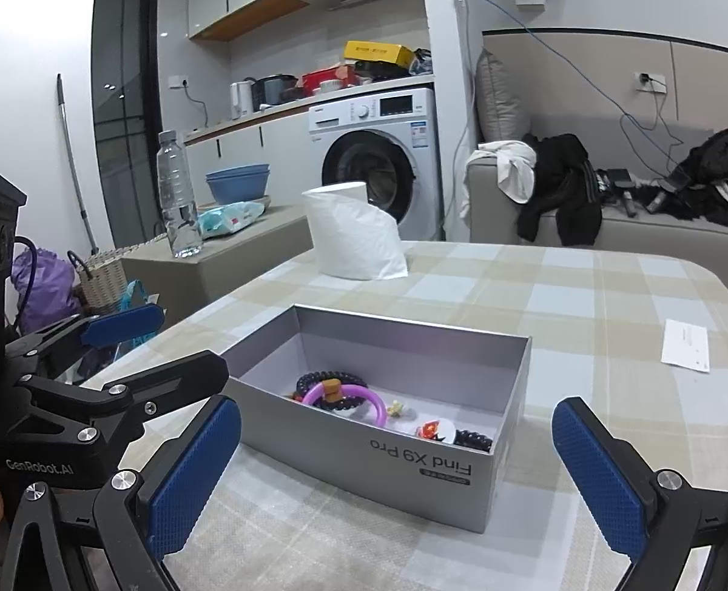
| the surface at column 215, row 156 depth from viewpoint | 213.2 cm |
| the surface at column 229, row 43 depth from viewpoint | 230.1 cm |
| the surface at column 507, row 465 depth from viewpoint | 19.3 cm |
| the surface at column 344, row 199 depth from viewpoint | 51.8 cm |
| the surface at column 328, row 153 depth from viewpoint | 160.5 cm |
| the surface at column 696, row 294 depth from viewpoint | 32.1 cm |
